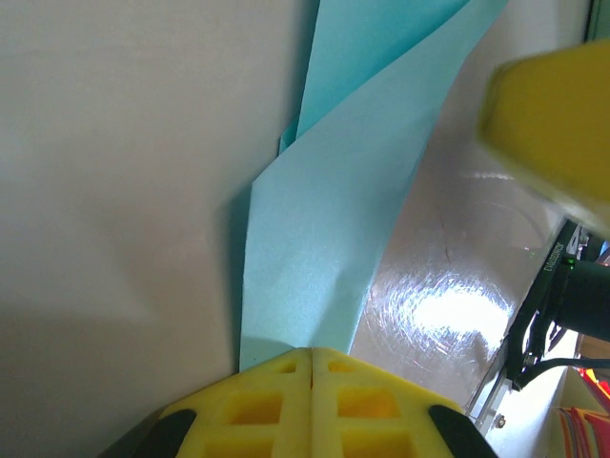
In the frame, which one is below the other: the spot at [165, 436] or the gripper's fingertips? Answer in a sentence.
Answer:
In the frame, the spot at [165, 436] is below the gripper's fingertips.
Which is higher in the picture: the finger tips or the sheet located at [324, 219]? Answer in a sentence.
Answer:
The sheet located at [324, 219] is higher in the picture.
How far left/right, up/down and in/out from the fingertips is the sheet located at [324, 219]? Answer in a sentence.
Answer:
Measured from the fingertips in the gripper frame, the sheet located at [324, 219] lies 3 mm right, 35 mm up and 12 mm forward.
